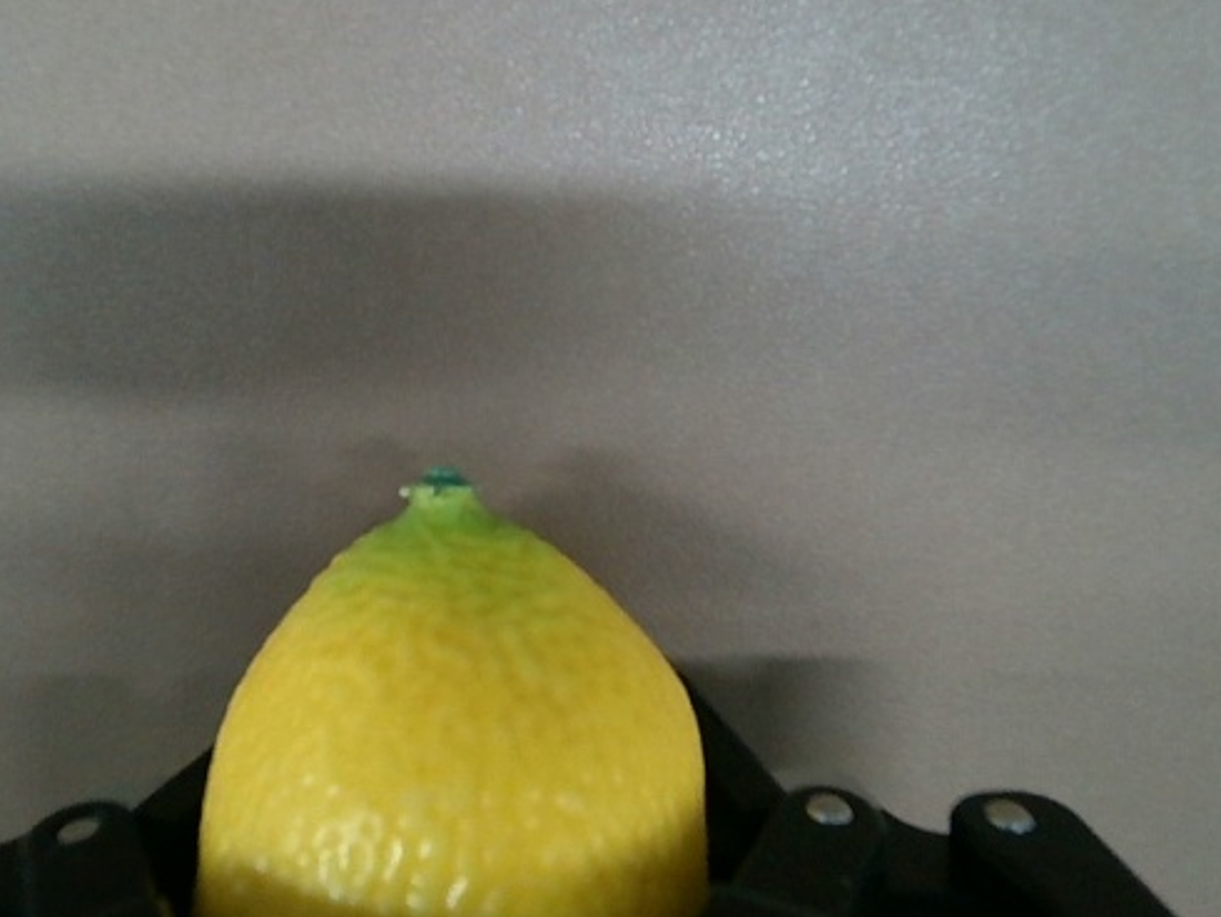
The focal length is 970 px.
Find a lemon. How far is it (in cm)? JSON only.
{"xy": [459, 743], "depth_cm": 8.9}
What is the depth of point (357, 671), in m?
0.10
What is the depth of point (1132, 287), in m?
0.14
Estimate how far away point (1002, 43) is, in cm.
13.1
